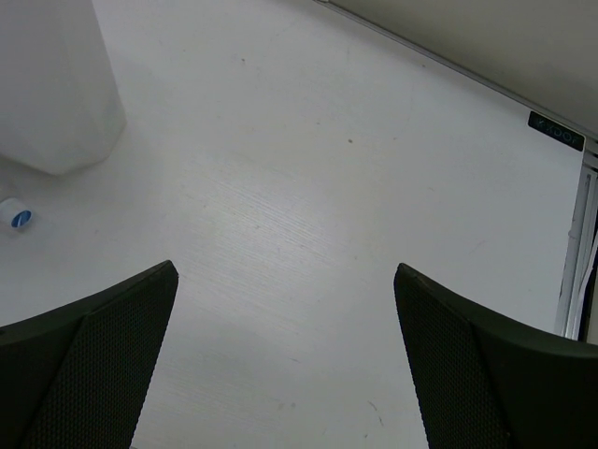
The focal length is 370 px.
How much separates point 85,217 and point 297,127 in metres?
0.315

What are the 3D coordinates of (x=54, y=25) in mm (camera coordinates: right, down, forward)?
(-191, -160, 283)

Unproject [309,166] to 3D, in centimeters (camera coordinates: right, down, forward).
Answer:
(1.5, -9.4, 53.6)

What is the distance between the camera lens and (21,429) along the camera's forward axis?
0.071m

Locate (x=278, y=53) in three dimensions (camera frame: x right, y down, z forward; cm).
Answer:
(-3.2, -27.9, 57.6)

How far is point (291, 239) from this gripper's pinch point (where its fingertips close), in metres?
0.353

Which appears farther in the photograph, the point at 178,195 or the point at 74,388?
the point at 178,195

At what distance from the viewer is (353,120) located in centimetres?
56.9

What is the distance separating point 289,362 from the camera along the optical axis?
46.2 cm

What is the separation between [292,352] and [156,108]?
38.5cm

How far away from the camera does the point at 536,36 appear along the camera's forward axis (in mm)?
545

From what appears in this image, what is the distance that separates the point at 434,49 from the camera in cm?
63.5

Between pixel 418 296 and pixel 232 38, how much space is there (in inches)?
22.45

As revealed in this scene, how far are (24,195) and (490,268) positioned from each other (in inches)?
25.51

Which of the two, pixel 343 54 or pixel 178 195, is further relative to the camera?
pixel 343 54

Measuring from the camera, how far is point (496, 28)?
0.559 metres

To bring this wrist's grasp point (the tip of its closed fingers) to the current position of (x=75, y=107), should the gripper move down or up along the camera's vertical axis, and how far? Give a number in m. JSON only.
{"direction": "up", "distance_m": 0.142}

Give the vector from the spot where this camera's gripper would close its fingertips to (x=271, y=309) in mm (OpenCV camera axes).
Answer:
(-30, 86, 325)

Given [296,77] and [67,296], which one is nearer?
[67,296]

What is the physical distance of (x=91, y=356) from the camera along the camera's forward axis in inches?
3.56

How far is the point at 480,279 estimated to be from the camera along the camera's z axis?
53.9cm

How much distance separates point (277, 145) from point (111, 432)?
0.471 metres

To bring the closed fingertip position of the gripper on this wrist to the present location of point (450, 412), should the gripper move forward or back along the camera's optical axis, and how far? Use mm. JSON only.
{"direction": "back", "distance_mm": 55}

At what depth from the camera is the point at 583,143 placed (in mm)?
643

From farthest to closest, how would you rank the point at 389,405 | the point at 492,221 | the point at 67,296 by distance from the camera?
the point at 492,221 → the point at 389,405 → the point at 67,296

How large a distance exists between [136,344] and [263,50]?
0.558m

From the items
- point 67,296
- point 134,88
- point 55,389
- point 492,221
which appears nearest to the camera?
point 55,389
